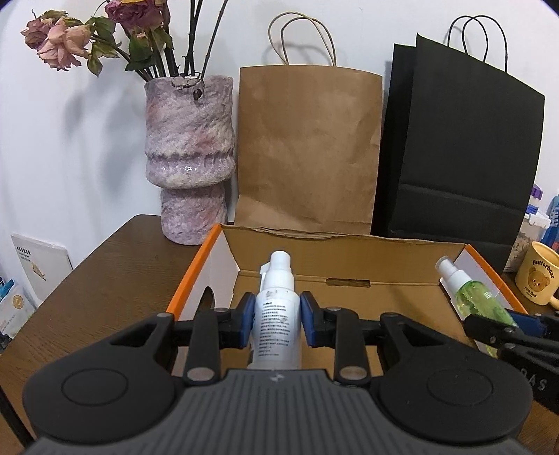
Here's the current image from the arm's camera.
- camera range to the spot at pixel (130, 81) (cm): 37
- camera range to the spot at pixel (95, 151) (cm): 44
- camera range to the spot at pixel (259, 74) (cm): 32
- camera range to the spot at pixel (328, 46) (cm): 32
